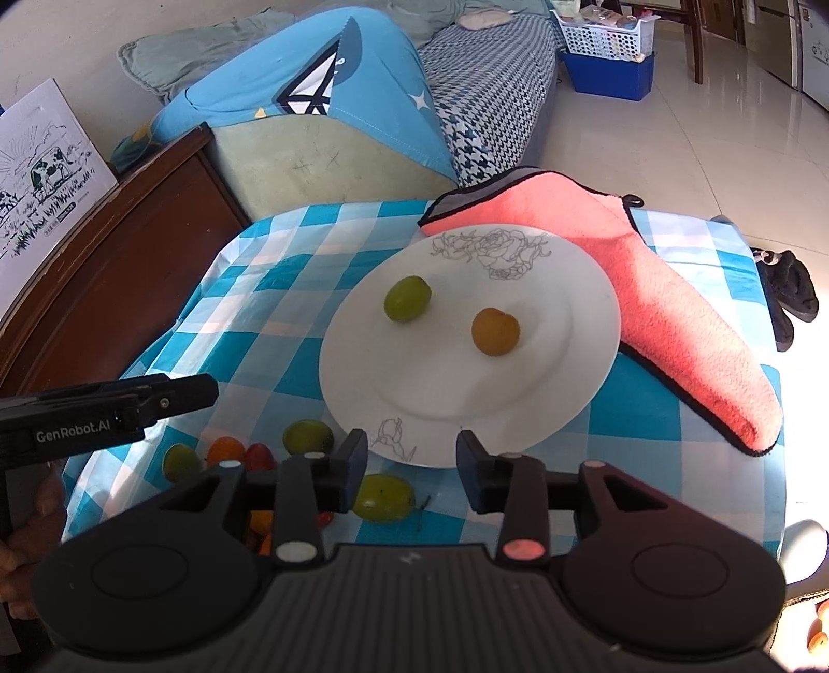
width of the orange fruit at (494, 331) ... 3.1 cm
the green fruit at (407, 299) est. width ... 3.7 cm
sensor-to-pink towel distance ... 18.7 cm
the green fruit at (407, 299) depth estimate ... 26.9 cm
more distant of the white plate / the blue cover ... The blue cover
